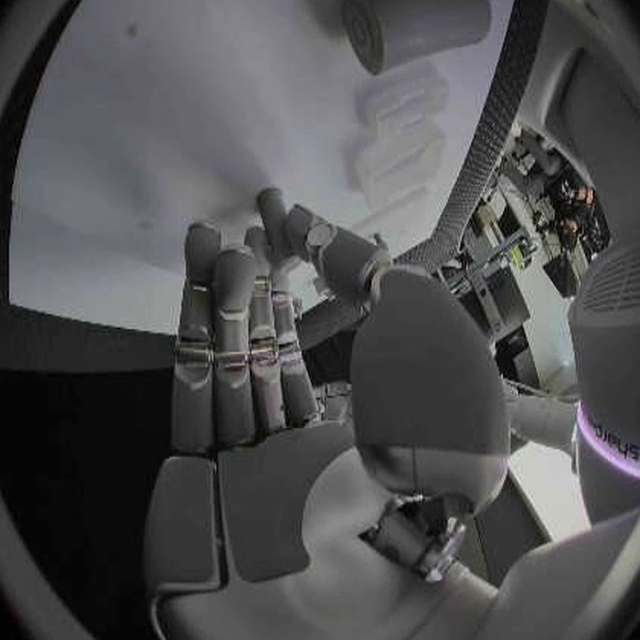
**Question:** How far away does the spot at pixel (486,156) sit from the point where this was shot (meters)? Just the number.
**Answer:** 0.180

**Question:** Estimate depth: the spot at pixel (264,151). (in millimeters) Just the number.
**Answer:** 93

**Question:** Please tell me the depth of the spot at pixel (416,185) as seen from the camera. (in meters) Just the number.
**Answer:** 0.178

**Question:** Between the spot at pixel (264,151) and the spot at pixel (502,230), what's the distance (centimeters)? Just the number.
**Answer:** 184.8

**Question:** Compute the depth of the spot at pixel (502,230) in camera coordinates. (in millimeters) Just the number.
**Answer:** 1151

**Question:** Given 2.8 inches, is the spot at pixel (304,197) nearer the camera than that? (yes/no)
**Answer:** No.

